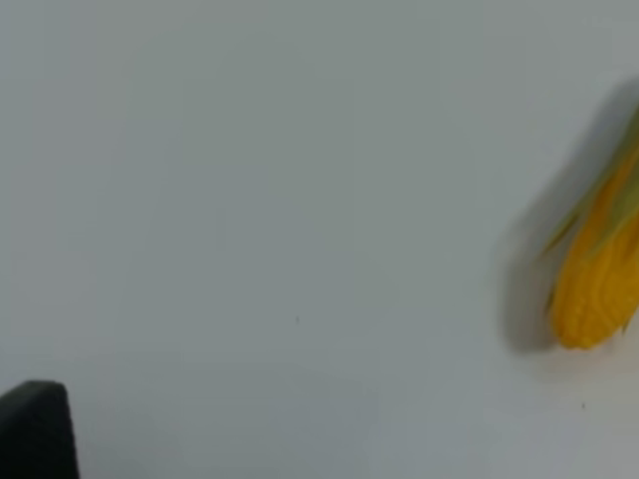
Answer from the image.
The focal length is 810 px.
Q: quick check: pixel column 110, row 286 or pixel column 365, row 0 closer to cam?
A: pixel column 110, row 286
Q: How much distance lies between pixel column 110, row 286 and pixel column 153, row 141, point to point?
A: 65 mm
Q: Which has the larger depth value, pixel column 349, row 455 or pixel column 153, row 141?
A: pixel column 153, row 141
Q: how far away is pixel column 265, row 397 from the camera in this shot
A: 308 mm
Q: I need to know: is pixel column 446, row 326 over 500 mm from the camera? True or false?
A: false
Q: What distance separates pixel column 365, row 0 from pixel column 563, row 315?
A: 179 mm
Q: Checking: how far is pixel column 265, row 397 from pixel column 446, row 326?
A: 76 mm
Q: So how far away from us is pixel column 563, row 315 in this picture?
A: 281 mm
